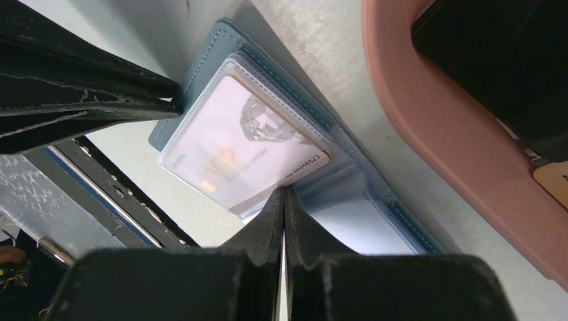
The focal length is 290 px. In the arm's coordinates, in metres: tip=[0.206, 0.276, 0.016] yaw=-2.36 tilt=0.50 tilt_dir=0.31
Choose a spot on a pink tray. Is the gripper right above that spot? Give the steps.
Pink tray: pixel (446, 126)
Going straight down, the gripper lands at: (288, 186)
Offset right in the picture ~ 0.056 m
Offset up in the picture ~ 0.070 m
Picture right, in the arm's axes = (cos(yaw), sin(yaw)) = (cos(-2.36), sin(-2.36)) = (-0.710, -0.704)
Picture up, in the arm's axes = (-sin(yaw), cos(yaw)) = (0.704, -0.710)
Move = offset right * picture right + offset up * picture up = 0.056 * (-0.710, -0.704) + 0.070 * (0.704, -0.710) = (0.010, -0.089) m
Target = tip + move = (0.206, 0.276) + (0.010, -0.089) = (0.216, 0.187) m
Distance to move = sqrt(0.010**2 + (-0.089)**2) = 0.090 m
Lined up (within 0.02 m)? 0.090 >= 0.02, so no
